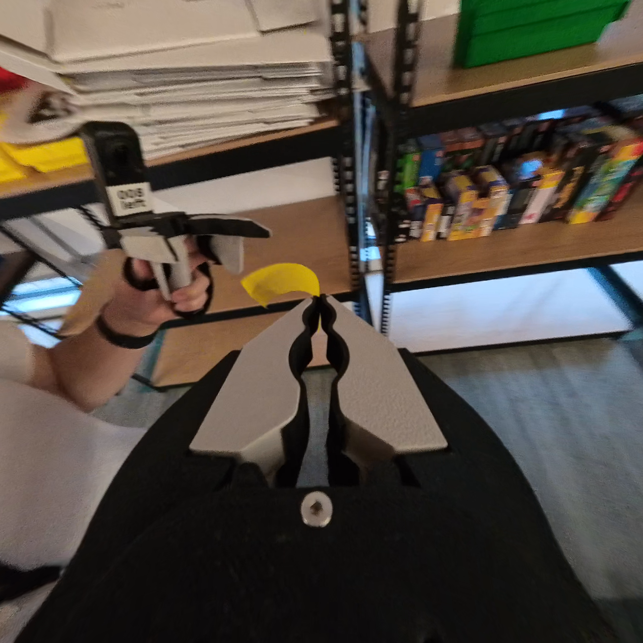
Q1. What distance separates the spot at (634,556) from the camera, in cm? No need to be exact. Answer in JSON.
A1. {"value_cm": 95}

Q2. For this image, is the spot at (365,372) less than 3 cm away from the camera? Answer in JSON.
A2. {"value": false}

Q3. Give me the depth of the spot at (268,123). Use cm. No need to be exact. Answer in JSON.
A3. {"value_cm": 53}

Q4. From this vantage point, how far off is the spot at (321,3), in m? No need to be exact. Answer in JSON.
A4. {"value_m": 0.45}

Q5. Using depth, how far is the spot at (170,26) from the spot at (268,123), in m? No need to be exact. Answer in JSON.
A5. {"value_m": 0.19}

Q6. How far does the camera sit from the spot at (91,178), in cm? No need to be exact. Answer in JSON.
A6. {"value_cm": 58}

